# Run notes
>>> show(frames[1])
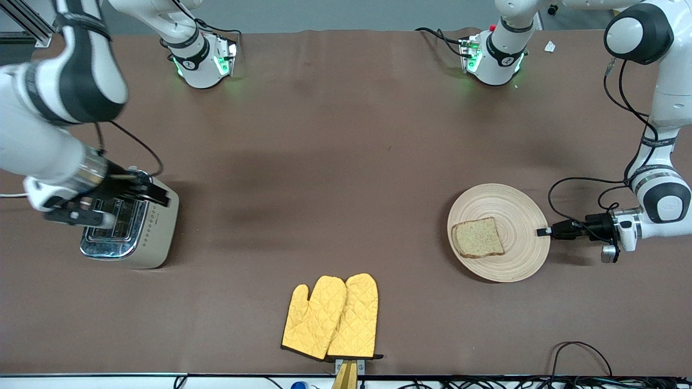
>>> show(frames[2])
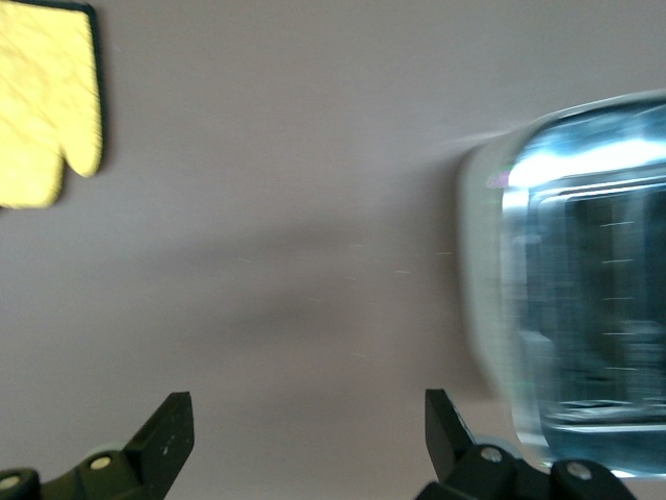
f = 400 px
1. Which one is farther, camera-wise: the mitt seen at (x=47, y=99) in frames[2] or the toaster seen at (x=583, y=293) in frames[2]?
mitt
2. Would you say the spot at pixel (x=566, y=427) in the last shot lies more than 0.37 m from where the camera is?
No
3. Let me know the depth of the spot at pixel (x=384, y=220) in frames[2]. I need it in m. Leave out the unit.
0.44
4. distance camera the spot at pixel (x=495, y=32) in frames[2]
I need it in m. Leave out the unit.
0.40
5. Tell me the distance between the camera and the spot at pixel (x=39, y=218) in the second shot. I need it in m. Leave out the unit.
0.49
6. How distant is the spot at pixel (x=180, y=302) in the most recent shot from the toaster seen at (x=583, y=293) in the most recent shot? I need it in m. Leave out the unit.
0.41
